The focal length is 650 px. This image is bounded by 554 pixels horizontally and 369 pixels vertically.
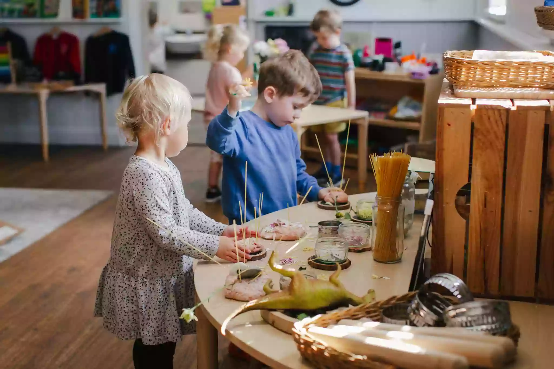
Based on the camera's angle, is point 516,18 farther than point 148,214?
Yes

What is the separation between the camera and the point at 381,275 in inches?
58.8

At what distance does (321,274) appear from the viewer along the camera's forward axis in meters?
1.47

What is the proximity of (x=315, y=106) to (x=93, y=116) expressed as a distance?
2.83 m

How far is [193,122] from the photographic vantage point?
26.5 feet

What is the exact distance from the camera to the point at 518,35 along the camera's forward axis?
3830 mm

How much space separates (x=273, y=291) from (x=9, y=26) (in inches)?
245

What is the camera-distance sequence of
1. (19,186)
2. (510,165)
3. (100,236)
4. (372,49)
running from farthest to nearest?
(372,49)
(19,186)
(100,236)
(510,165)

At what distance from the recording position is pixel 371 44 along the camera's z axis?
6355 millimetres

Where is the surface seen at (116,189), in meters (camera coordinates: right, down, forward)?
(-1.23, 0.04, 5.02)

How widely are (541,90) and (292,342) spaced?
0.80 m

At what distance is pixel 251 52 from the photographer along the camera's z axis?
265 inches

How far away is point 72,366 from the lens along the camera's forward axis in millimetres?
2469

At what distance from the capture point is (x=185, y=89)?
1.78 meters

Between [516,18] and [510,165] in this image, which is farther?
[516,18]

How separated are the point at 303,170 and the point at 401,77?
123 inches

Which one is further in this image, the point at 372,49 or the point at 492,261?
the point at 372,49

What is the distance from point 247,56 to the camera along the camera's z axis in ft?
22.5

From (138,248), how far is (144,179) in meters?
0.20

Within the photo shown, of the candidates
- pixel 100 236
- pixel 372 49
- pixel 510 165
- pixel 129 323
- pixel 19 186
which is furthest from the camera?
pixel 372 49

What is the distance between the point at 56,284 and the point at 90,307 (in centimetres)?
37

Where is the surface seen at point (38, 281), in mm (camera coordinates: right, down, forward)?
(-1206, 491, 3299)

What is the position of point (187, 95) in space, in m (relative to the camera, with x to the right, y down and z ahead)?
(-0.24, -0.24, 1.75)
